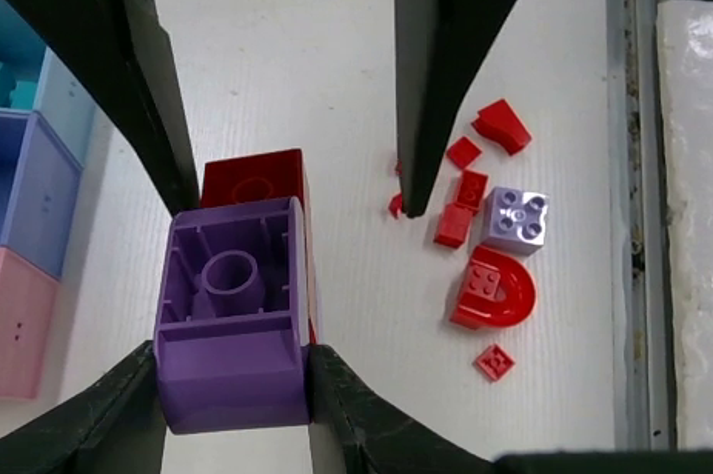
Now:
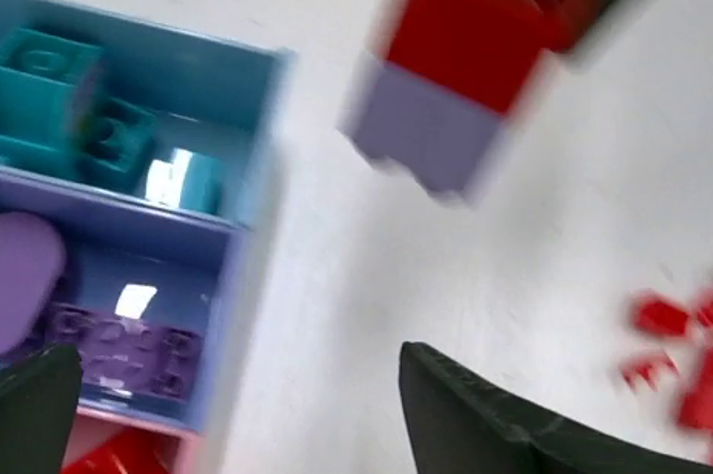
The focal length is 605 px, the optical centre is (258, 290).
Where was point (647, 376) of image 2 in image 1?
[403, 208]
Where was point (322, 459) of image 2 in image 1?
[150, 297]
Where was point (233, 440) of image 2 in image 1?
[82, 291]
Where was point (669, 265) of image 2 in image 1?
hidden
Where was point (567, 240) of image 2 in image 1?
[340, 115]
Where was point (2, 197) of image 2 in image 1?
out of view
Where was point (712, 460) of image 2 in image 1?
[465, 268]
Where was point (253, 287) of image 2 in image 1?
[94, 180]
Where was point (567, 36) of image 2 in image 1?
moved
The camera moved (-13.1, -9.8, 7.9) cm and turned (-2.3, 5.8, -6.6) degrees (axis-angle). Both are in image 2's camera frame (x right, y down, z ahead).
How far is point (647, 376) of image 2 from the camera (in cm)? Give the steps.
In image 1: (403, 208)
Lens distortion: small
Without the rotation = (403, 208) rotated by (2.3, -5.8, 6.6) degrees = (350, 199)
Shift in x = 350 - 647 = -297 px
Pixels from centre = 350 - 258 = 92 px
Depth = (focal length * move right - pixels from centre * move ahead) / shift = (605 * (-13.1) - 92 * 7.9) / (-297) = (-7925.5 - 726.8) / (-297) = -8652.3 / (-297) = 29.1 cm
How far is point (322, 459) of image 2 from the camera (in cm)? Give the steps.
In image 1: (150, 297)
Lens distortion: small
Without the rotation = (150, 297) rotated by (2.3, -5.8, 6.6) degrees = (87, 256)
Shift in x = 87 - 322 = -235 px
Pixels from centre = 87 - 258 = -171 px
Depth = (focal length * move right - pixels from centre * move ahead) / shift = (605 * (-13.1) - (-171) * 7.9) / (-235) = (-7925.5 - (-1350.9)) / (-235) = -6574.6 / (-235) = 28.0 cm
